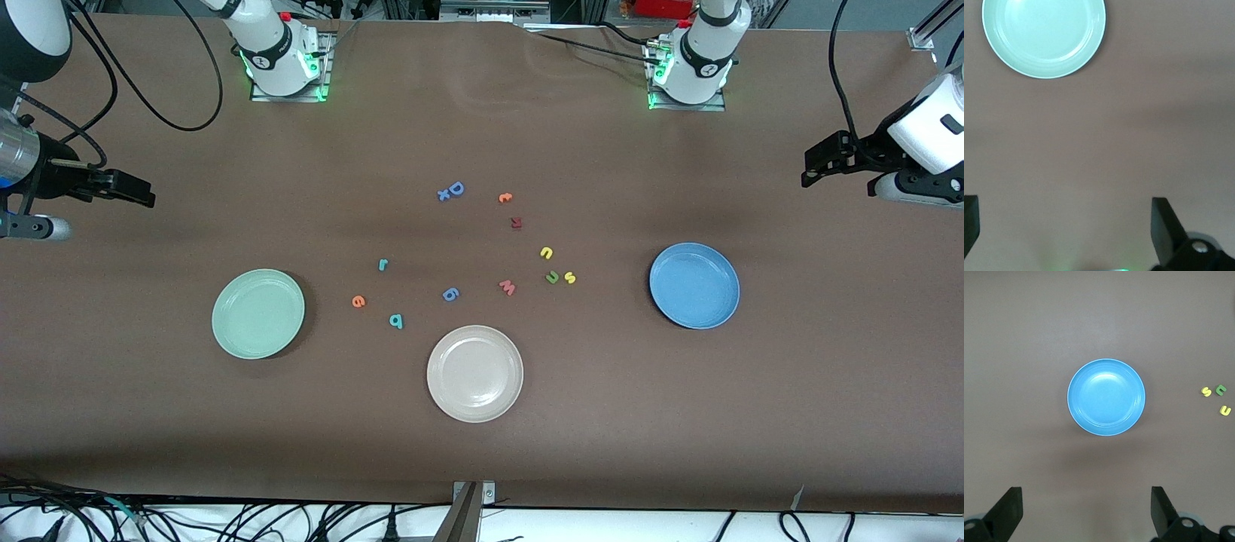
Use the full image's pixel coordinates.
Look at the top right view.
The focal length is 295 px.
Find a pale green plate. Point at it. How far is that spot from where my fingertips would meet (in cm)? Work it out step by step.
Where the fingertips would meet: at (1067, 203), depth ~ 16.4 cm
Pale green plate: at (1043, 14), depth ~ 49.1 cm
Forward = object depth - fingertip depth = 49.1 - 16.4 = 32.7 cm
Right of the fingertips ~ -6.2 cm
Down from the fingertips ~ -19.7 cm
Distance = sqrt(forward**2 + right**2 + down**2) = sqrt(32.7**2 + (-6.2)**2 + (-19.7)**2) = 38.7 cm
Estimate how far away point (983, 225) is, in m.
0.625
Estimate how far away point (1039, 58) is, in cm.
51.1
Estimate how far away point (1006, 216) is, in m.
0.617
